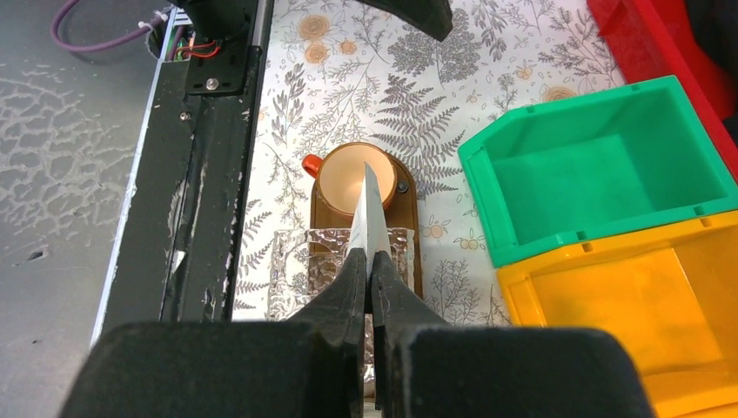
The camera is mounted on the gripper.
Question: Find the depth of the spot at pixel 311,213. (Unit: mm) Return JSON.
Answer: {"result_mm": 358}

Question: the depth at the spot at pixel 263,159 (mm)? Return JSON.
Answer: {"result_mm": 409}

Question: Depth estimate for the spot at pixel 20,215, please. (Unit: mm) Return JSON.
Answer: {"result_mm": 409}

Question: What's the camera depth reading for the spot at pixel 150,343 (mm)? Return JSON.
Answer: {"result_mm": 33}

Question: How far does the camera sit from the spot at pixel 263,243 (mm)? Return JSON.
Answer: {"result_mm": 379}

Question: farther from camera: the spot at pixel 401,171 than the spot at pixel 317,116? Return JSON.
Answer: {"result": false}

